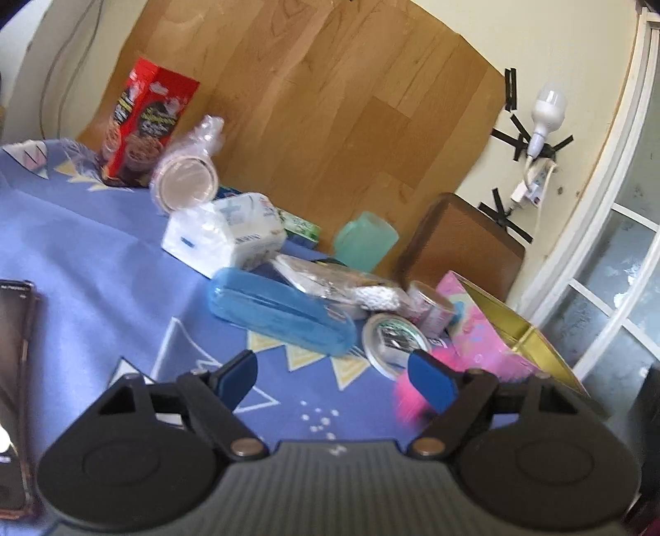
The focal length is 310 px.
please estimate depth for point [216, 384]
Measure in cm. Number only. 9
Which has the larger distance to the camera, point [423, 135] or point [545, 273]? point [545, 273]
For this image, determine the depth of point [145, 98]. Measure in cm. Number only. 30
Estimate depth: point [316, 105]. Measure in cm. Number only. 50
Please give distance of point [278, 426] from point [145, 98]. Measure in cm. Number only. 43
Which would the camera see as farther away: point [503, 100] or point [278, 426]? point [503, 100]
